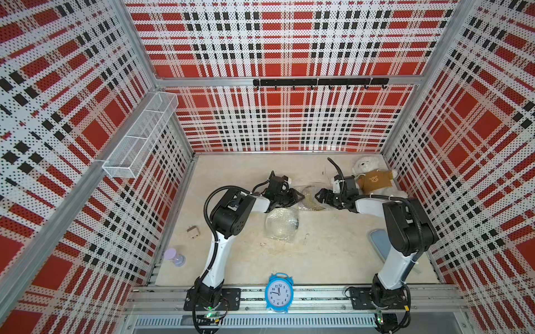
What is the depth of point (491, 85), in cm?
64.2
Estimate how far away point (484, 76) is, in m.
0.663
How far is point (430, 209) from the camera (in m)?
0.907
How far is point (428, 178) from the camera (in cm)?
92.0
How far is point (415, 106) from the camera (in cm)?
99.4
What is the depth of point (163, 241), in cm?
93.5
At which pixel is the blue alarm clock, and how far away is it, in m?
(279, 287), 0.752 m
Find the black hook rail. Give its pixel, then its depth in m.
(366, 82), 0.903 m
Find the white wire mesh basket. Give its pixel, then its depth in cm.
(126, 160), 69.4 cm
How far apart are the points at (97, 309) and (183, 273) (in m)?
0.256
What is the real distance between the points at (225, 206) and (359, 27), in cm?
81.4
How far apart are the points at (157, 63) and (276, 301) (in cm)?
106.2
